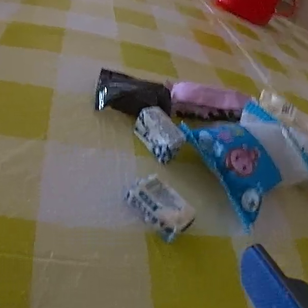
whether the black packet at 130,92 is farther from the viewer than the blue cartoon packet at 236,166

yep

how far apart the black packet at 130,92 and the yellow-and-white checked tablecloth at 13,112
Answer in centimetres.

The vector from the black packet at 130,92 to the yellow-and-white checked tablecloth at 13,112 has a length of 8.4cm.

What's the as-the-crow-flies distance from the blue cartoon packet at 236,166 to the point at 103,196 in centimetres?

The segment joining the blue cartoon packet at 236,166 and the point at 103,196 has a length of 8.4cm.

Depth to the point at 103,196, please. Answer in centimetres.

The depth at the point at 103,196 is 17.1cm.

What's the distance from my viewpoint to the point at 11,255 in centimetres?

The point at 11,255 is at a depth of 12.8cm.

